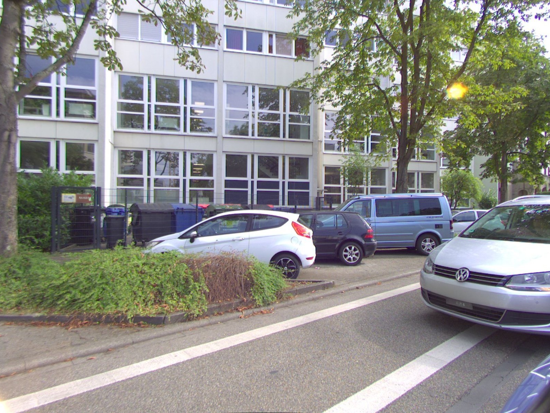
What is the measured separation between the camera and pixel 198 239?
23.2 ft

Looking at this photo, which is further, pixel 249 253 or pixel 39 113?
pixel 39 113

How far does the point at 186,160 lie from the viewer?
17891mm

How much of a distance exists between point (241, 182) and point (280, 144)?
3035mm

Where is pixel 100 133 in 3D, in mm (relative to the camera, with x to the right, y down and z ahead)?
(-7931, -3172, 15289)

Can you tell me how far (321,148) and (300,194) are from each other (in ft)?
29.2

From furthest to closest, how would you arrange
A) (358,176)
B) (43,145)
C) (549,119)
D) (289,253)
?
1. (549,119)
2. (358,176)
3. (43,145)
4. (289,253)

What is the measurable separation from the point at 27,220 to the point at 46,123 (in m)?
7.26

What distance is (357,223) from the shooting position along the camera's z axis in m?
9.15

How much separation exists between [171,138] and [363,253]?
41.0ft

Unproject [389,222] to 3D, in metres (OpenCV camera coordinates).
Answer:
(3.68, 0.50, 11.09)

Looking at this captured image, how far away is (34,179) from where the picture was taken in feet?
34.1

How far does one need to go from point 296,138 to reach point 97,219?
1203 cm

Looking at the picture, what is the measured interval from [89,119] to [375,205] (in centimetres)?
1295

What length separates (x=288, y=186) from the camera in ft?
63.5

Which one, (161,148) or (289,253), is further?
(161,148)

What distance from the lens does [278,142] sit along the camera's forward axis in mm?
19087

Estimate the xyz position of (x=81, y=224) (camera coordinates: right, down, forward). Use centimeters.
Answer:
(-664, 61, 1161)

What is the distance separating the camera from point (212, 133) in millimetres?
18257

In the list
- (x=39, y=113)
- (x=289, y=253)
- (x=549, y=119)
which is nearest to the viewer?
(x=289, y=253)

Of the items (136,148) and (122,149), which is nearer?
(136,148)

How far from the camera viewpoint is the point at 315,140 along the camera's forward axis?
19.6 m

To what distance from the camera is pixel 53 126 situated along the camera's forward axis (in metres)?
14.8
